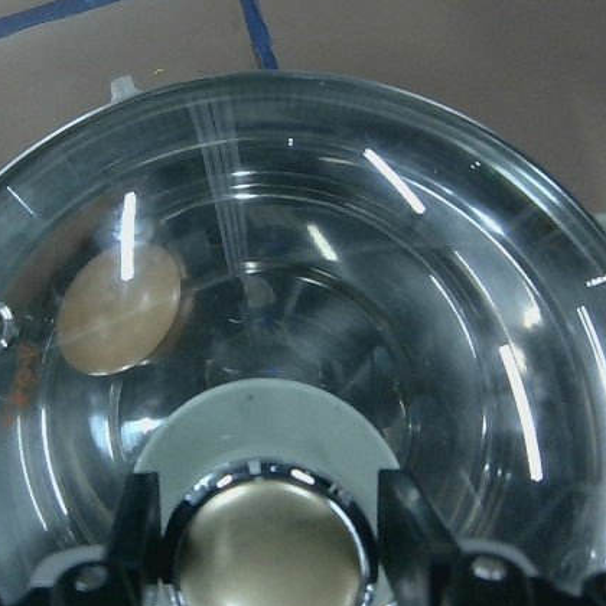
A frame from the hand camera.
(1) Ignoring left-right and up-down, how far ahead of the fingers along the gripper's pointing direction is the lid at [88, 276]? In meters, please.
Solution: Along where the gripper points, the separation between its tips and the lid at [88, 276] is 0.109 m.
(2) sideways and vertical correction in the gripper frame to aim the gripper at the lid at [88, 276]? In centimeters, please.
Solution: To center the lid at [88, 276] on the tool axis, the gripper moves 6.3 cm left and 4.2 cm up.
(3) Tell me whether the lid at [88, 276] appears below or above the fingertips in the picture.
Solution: The lid at [88, 276] appears above the fingertips in the picture.
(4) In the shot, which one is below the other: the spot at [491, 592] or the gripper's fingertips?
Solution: In the shot, the spot at [491, 592] is below the gripper's fingertips.
